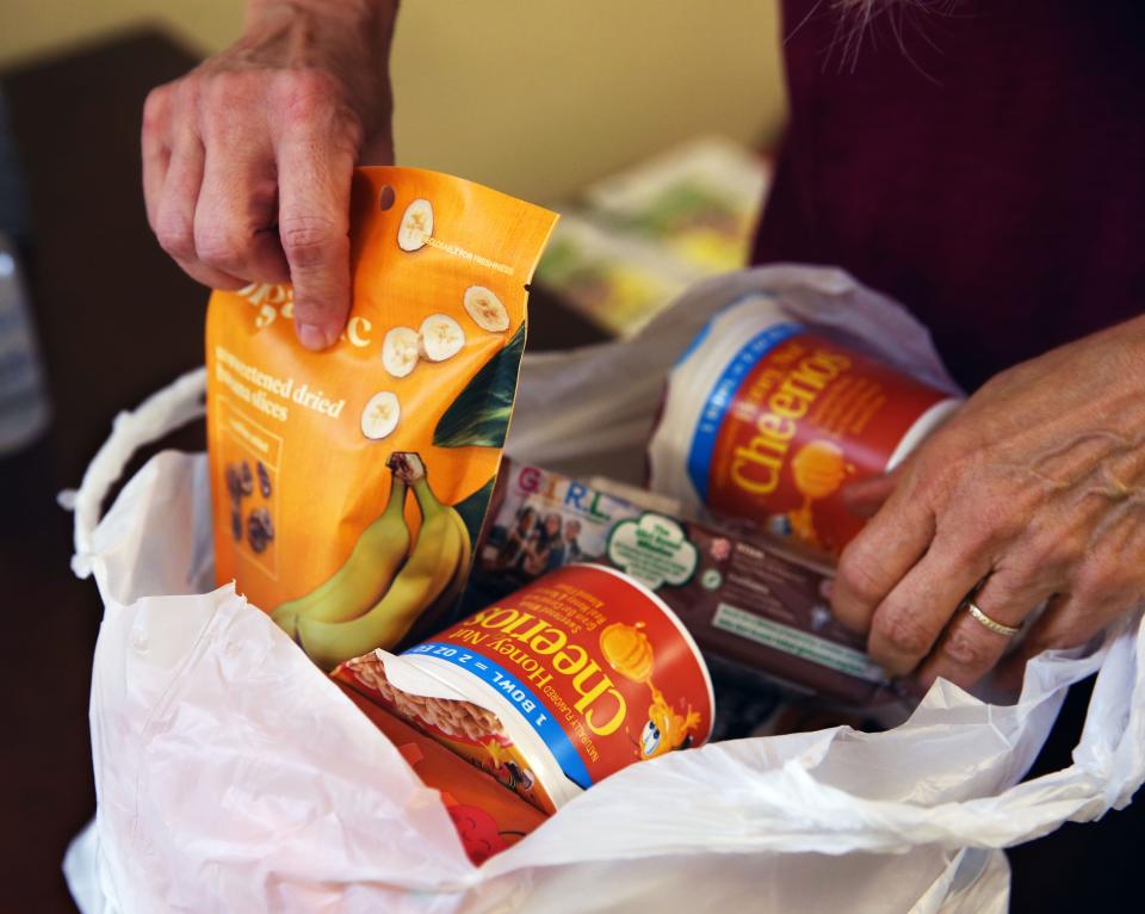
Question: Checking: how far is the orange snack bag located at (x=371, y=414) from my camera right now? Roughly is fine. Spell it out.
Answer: Sixty-eight centimetres.

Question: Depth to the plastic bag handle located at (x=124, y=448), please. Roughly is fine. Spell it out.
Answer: Seventy-three centimetres.

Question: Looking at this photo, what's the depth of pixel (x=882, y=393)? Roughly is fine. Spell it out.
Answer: Seventy-five centimetres.

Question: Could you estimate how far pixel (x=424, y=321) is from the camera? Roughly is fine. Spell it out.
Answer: Sixty-seven centimetres.

